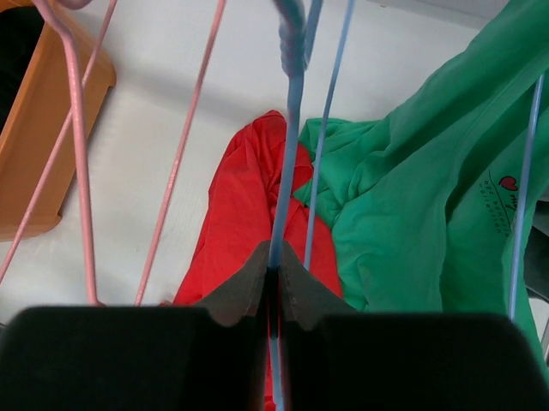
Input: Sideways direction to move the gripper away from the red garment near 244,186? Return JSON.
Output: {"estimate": "right"}
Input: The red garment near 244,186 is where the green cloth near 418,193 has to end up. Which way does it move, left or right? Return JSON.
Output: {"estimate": "left"}
